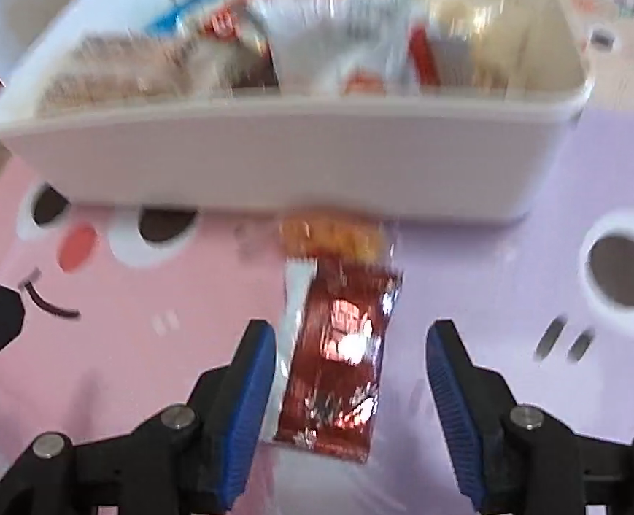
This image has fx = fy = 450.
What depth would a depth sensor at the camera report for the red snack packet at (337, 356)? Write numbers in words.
Six inches
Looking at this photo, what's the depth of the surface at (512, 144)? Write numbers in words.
Five inches
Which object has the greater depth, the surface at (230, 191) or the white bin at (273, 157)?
The surface at (230, 191)
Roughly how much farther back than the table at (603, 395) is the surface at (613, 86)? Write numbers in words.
Three inches
